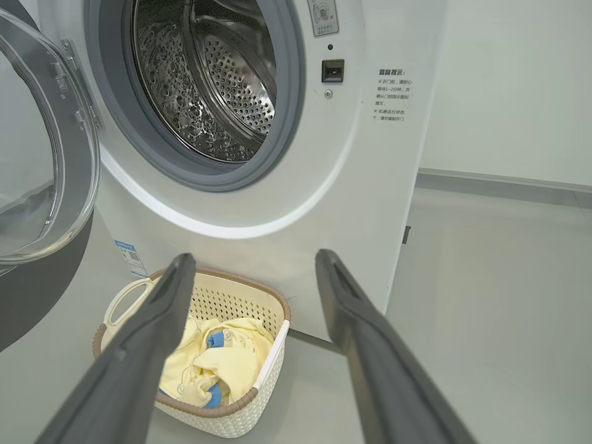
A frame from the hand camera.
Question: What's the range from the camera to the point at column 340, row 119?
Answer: About 329 millimetres.

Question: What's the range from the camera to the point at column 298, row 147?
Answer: About 369 millimetres.

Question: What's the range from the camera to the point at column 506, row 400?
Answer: About 493 millimetres.

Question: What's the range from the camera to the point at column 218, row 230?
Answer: About 499 millimetres.

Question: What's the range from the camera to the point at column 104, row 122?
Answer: About 457 millimetres.

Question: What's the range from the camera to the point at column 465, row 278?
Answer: About 701 millimetres.

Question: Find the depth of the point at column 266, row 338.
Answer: About 521 millimetres.

